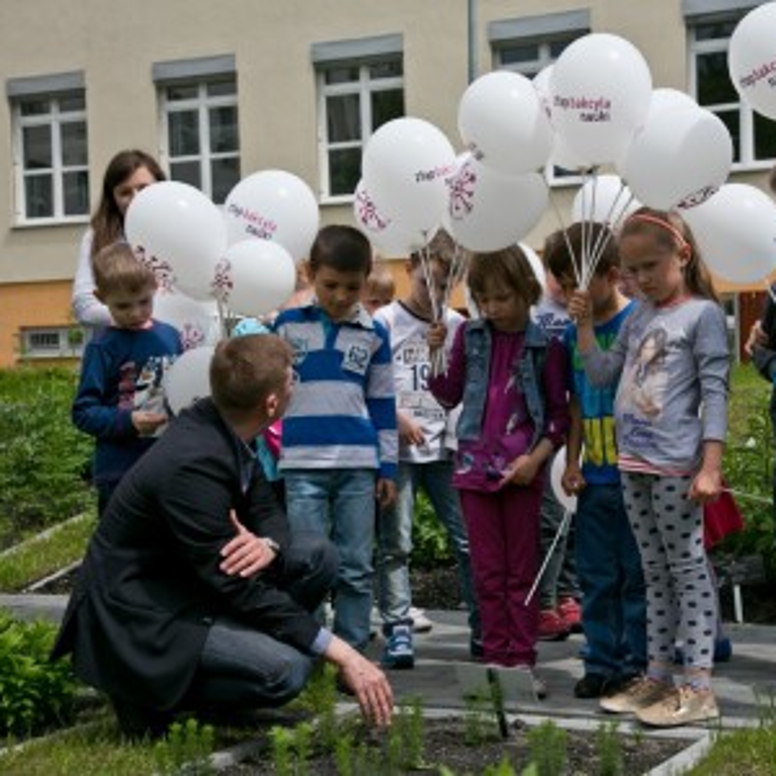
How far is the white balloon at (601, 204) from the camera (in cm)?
575.0
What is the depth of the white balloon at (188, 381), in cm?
526.6
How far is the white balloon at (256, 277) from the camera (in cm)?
550.0
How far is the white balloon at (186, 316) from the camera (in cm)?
573.8
